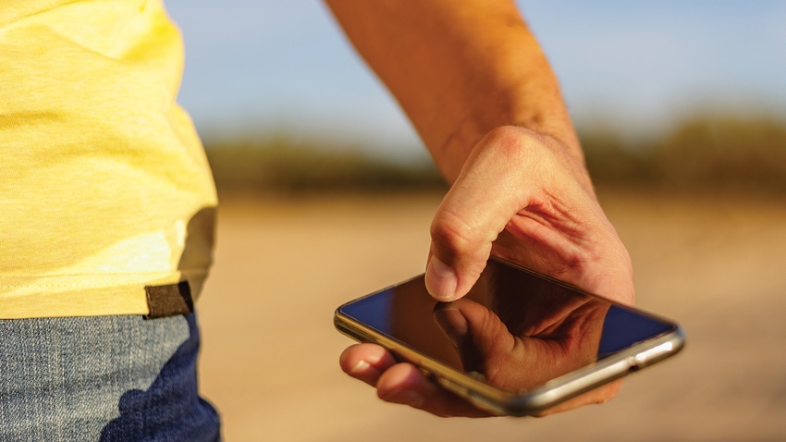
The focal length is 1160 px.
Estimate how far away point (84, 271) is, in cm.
42.0
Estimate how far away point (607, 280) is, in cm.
45.7
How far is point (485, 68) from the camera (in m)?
0.505
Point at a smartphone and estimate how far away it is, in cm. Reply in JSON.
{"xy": [511, 338], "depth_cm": 43.0}
